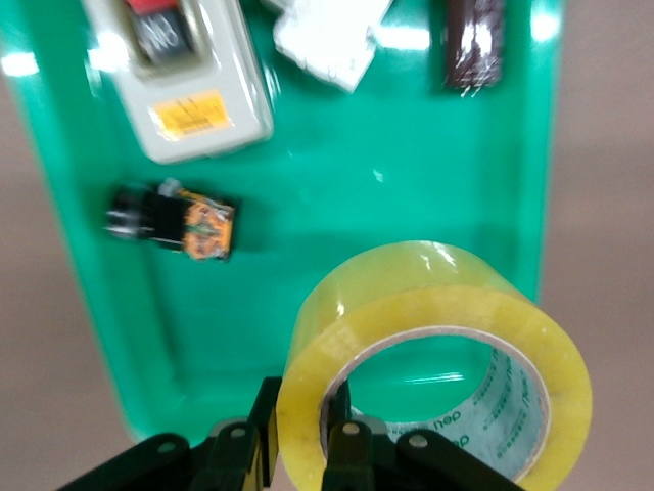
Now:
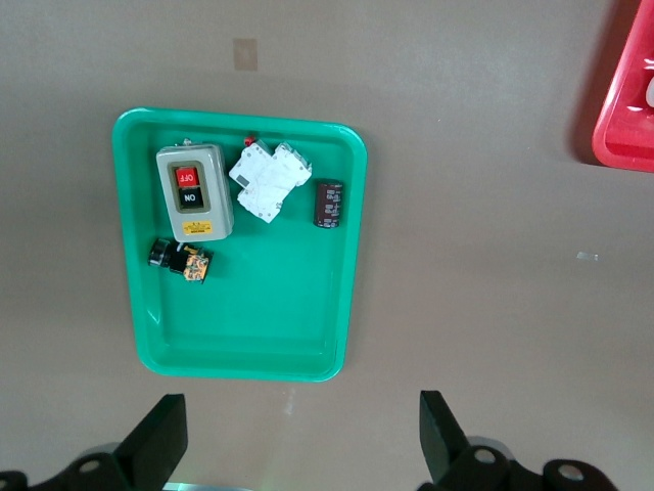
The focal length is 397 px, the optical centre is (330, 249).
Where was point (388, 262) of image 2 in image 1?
out of view
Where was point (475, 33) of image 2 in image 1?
out of view
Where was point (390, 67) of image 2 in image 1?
out of view
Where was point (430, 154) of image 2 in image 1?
out of view
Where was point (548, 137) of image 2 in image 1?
out of view
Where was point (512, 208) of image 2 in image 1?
out of view
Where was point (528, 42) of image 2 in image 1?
out of view
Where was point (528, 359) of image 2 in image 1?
out of view
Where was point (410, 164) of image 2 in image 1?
out of view
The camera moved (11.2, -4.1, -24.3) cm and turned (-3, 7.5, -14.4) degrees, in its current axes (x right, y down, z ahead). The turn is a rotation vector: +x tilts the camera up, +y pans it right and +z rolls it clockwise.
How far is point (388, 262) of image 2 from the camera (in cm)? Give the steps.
In image 1: out of view, so can't triangulate
Depth by eye ≈ 49.8 cm
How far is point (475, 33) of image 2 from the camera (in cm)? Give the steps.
In image 1: out of view, so can't triangulate
Depth by eye ≈ 40.6 cm
